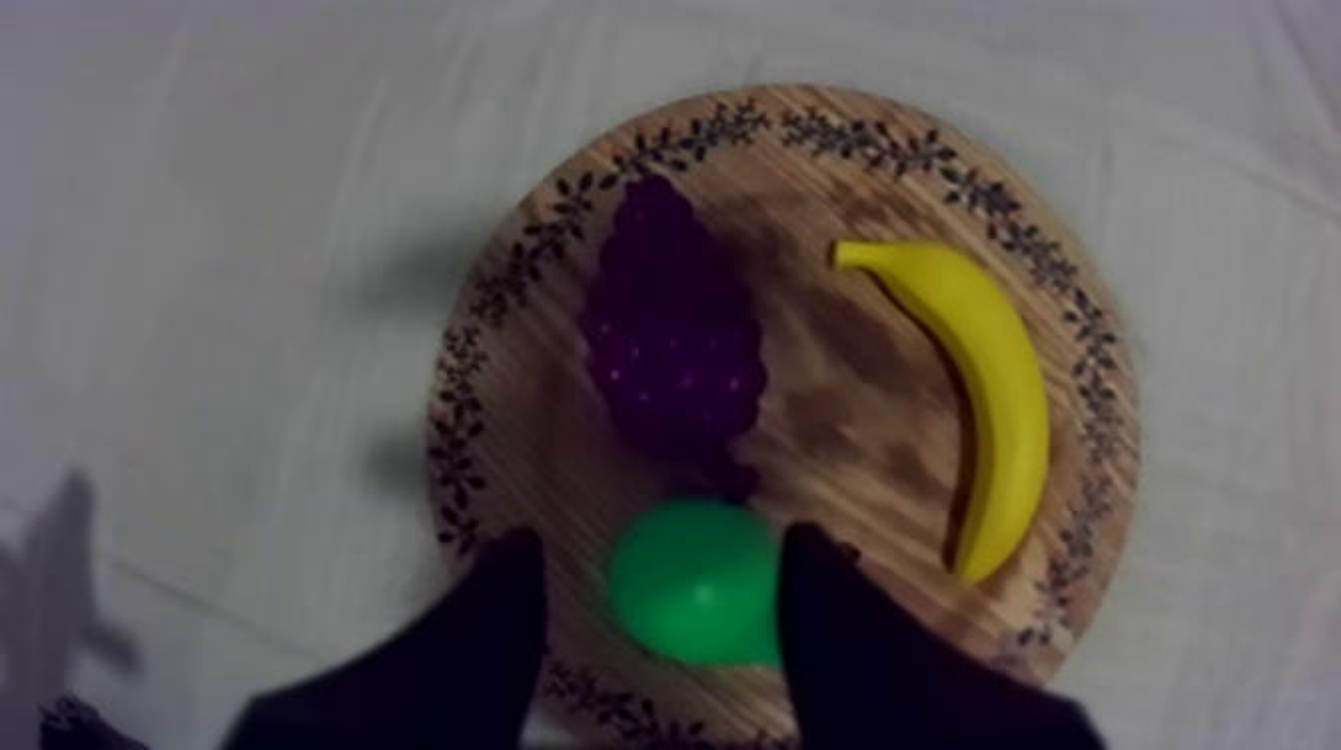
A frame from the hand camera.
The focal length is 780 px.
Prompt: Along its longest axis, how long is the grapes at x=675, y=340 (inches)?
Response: 4.6 inches

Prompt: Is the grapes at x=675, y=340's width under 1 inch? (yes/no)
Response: No

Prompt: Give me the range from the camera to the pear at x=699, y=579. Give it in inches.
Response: 10.1 inches

